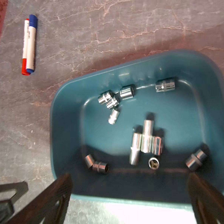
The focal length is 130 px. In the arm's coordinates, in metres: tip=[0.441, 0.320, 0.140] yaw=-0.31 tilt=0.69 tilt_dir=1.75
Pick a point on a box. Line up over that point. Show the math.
Box: pixel (53, 128)
Where the gripper would land: (152, 154)
Gap right in the picture ~ -0.152 m
Gap up in the picture ~ 0.035 m
Picture right, in the arm's axes = (cos(yaw), sin(yaw)) = (cos(-0.31), sin(-0.31)) = (0.952, -0.305)
Picture up, in the arm's axes = (-sin(yaw), cos(yaw)) = (0.305, 0.952)
Move = gap right * picture right + gap up * picture up = -0.152 * (0.952, -0.305) + 0.035 * (0.305, 0.952) = (-0.134, 0.080) m
New position = tip + move = (0.441, 0.320) + (-0.134, 0.080) = (0.307, 0.400) m
Distance to move = sqrt((-0.134)**2 + 0.080**2) = 0.156 m
Lined up already (within 0.02 m)? 0.156 >= 0.02, so no
